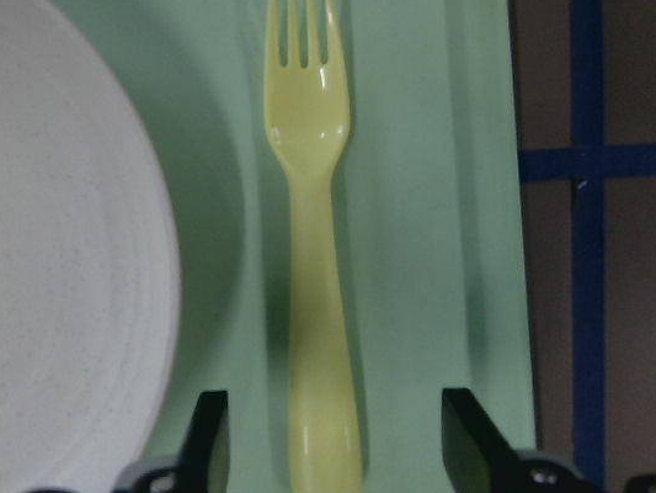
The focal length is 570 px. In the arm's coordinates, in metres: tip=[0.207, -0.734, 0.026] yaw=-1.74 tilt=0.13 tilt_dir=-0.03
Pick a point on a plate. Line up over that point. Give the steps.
Plate: at (38, 266)
Spot straight below the gripper: (332, 405)
Error right in the picture: about -0.091 m
Error up in the picture: about 0.043 m
Picture right, in the arm's axes = (cos(yaw), sin(yaw)) = (cos(-1.74), sin(-1.74)) = (-0.168, -0.986)
Picture up, in the arm's axes = (-sin(yaw), cos(yaw)) = (0.986, -0.168)
Move = error right * picture right + error up * picture up = -0.091 * (-0.168, -0.986) + 0.043 * (0.986, -0.168) = (0.058, 0.083) m
Target = tip + move = (0.207, -0.734) + (0.058, 0.083) = (0.265, -0.651) m
Length of the move = sqrt(0.058^2 + 0.083^2) = 0.101 m
Lined up before moving (within 0.02 m)? 0.101 >= 0.02, so no
